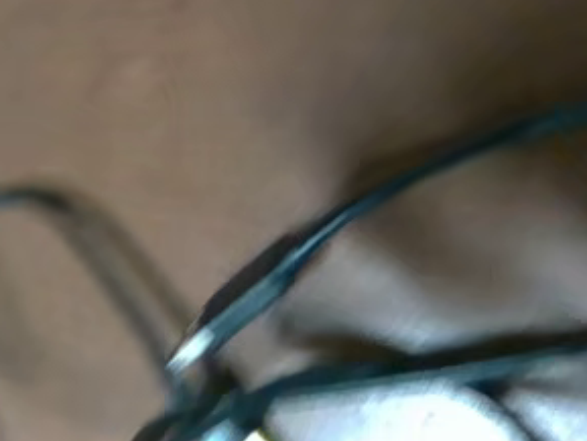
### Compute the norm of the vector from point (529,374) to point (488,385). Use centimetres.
0.9 cm

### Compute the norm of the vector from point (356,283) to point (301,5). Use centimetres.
6.7 cm

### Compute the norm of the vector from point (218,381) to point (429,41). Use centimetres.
10.0 cm

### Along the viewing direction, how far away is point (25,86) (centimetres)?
20.2 cm

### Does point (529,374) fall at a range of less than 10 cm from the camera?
no

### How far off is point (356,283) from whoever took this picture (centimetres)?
15.4 cm

